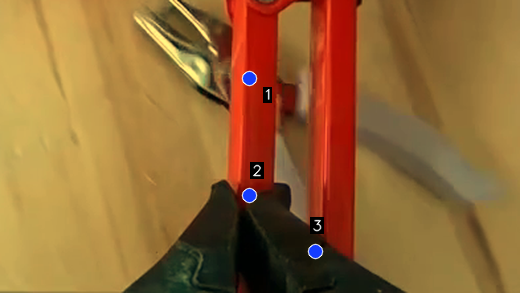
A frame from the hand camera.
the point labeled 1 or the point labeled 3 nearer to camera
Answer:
point labeled 3
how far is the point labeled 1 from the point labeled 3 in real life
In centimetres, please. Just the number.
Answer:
4.8
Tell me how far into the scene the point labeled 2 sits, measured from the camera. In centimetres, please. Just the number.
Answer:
10.1
